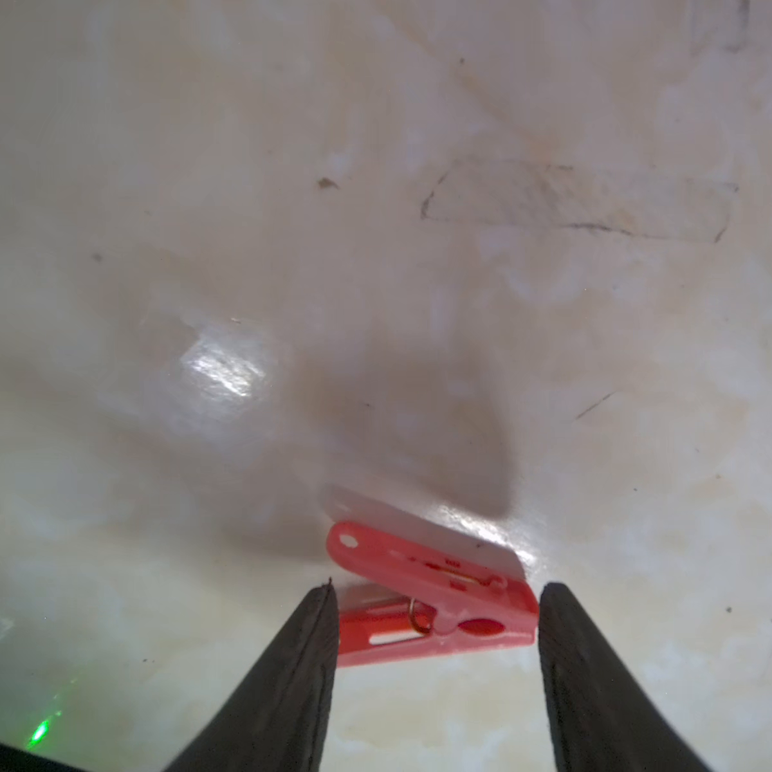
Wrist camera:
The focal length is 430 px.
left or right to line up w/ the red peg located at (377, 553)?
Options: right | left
left
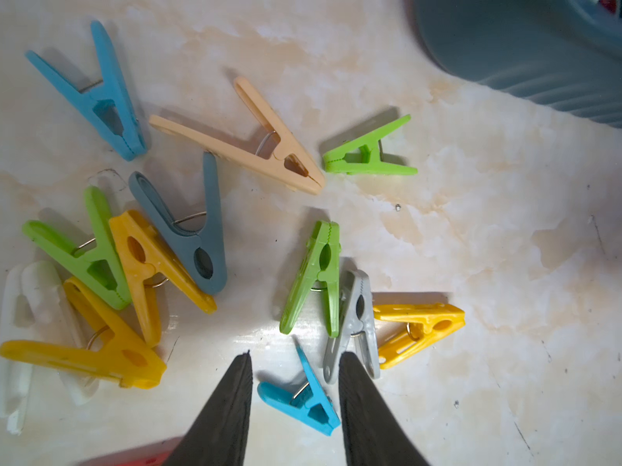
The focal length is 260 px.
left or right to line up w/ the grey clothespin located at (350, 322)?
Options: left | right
right
